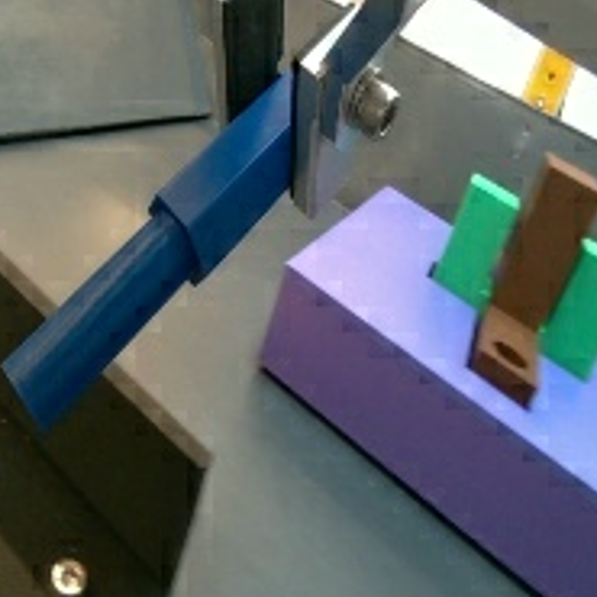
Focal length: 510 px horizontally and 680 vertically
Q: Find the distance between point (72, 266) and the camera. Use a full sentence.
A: As far as I can tell, point (72, 266) is 28.9 centimetres from the camera.
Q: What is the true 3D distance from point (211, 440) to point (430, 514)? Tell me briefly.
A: Point (211, 440) and point (430, 514) are 11.8 centimetres apart.
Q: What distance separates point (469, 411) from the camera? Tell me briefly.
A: The depth at point (469, 411) is 25.1 centimetres.
